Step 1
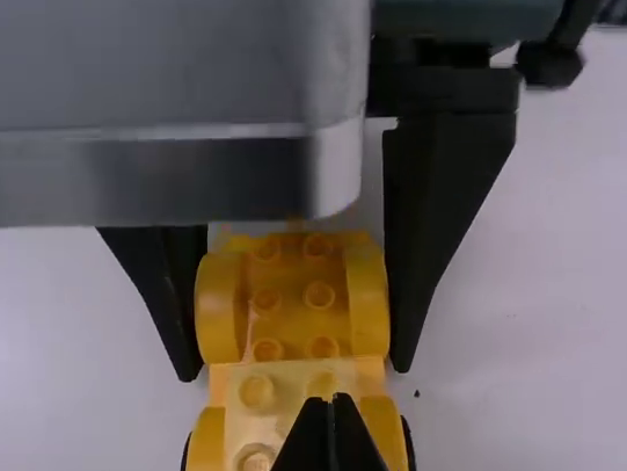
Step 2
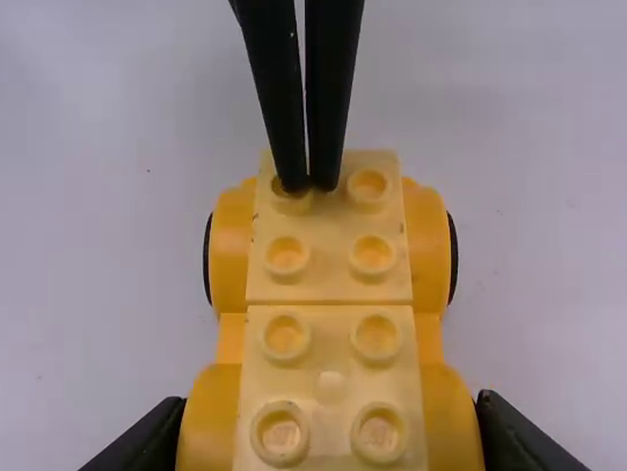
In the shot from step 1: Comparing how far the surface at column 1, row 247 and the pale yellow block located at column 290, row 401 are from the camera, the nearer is the pale yellow block located at column 290, row 401.
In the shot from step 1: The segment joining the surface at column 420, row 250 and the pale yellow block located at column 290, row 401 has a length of 54 mm.
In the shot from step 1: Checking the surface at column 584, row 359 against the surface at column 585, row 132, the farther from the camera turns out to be the surface at column 585, row 132.
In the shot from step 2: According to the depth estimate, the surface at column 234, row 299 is 102 mm from the camera.
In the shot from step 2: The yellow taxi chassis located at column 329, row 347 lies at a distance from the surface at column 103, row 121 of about 138 mm.
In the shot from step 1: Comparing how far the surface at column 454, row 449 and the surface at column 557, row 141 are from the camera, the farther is the surface at column 557, row 141.
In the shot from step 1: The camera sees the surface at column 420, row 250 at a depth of 115 mm.
